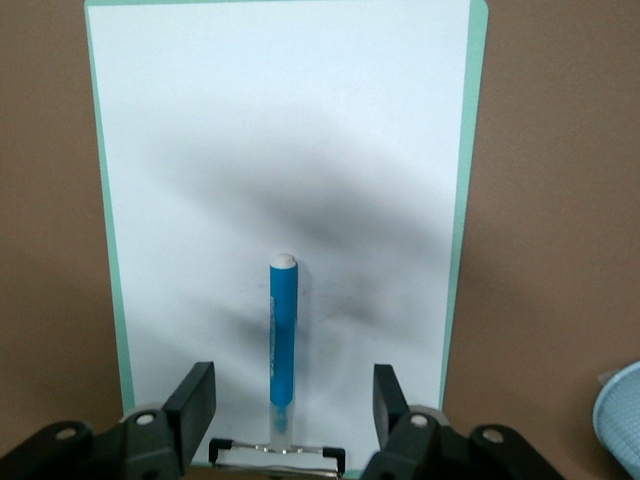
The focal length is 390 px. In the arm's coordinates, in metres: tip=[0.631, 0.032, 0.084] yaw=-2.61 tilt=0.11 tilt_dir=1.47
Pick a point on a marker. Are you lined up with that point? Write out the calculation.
Marker: pixel (282, 336)
Spot straight below the gripper: (312, 308)
Error right in the image ≈ -0.018 m
Error up in the image ≈ -0.014 m
Image right, in the arm's axes = (cos(yaw), sin(yaw)) = (cos(-2.61), sin(-2.61)) = (-0.862, -0.507)
Image up, in the arm's axes = (-sin(yaw), cos(yaw)) = (0.507, -0.862)
Move = error right * image right + error up * image up = -0.018 * (-0.862, -0.507) + (-0.014) * (0.507, -0.862) = (0.008, 0.021) m
Target = tip + move = (0.631, 0.032) + (0.008, 0.021) = (0.639, 0.053) m
Distance to move = sqrt(0.008^2 + 0.021^2) = 0.022 m
Lined up (within 0.02 m)? 0.022 >= 0.02, so no
